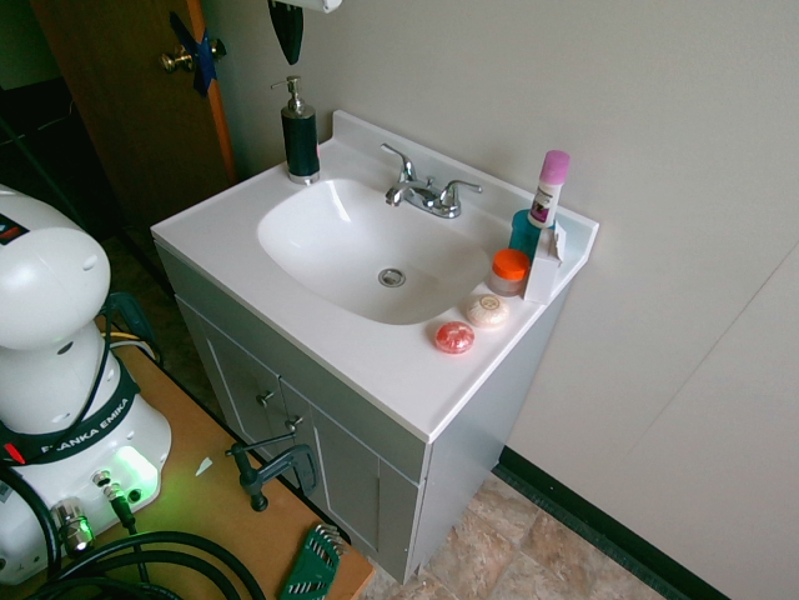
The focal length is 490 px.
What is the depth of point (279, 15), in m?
0.845
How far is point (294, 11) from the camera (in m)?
0.827
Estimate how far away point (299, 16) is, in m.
0.842
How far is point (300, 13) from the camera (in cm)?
83.8
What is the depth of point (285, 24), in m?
0.860
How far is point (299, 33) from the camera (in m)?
0.865
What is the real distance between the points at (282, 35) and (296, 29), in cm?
3.1
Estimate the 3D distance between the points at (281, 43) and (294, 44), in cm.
2.8
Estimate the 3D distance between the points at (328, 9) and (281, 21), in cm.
10.9
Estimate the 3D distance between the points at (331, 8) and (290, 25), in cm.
9.7
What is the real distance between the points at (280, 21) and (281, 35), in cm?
2.3
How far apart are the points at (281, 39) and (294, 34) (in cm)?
3.2
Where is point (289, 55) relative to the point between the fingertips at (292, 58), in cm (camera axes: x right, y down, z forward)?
-0.6, -0.3, -0.4
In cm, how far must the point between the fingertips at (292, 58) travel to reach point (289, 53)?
1.0
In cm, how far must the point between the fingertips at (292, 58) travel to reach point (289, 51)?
1.2
